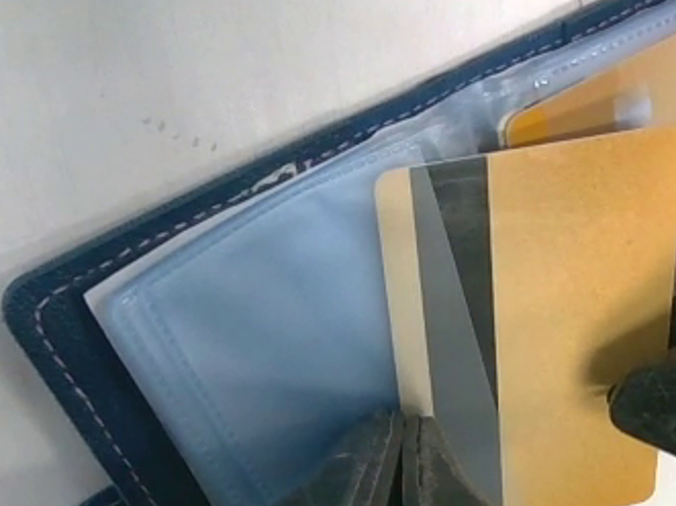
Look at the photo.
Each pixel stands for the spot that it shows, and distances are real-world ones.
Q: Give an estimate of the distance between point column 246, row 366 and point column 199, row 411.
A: about 1.0 centimeters
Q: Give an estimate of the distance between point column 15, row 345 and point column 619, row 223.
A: about 10.0 centimeters
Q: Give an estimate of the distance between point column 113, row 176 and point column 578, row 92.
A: about 7.8 centimeters
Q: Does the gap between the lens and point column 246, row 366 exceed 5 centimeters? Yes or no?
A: yes
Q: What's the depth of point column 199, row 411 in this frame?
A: about 12.7 centimeters
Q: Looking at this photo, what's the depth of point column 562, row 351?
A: about 14.7 centimeters
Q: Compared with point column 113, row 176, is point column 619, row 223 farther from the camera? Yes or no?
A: yes
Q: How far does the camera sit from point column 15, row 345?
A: about 11.9 centimeters
